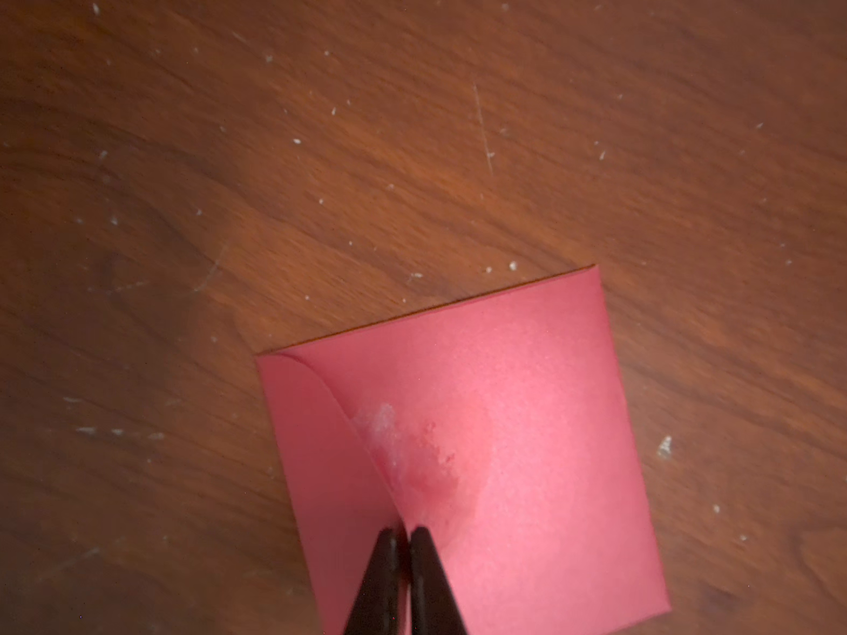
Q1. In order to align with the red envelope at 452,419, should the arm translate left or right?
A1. It's right for the red envelope at 452,419.

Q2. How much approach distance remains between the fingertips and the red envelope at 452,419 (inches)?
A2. 1.1 inches along the approach axis.

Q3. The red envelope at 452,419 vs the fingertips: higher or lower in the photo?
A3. The red envelope at 452,419 is higher in the photo.

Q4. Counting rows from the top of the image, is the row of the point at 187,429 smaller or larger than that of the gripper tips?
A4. The row number is smaller for the point at 187,429.

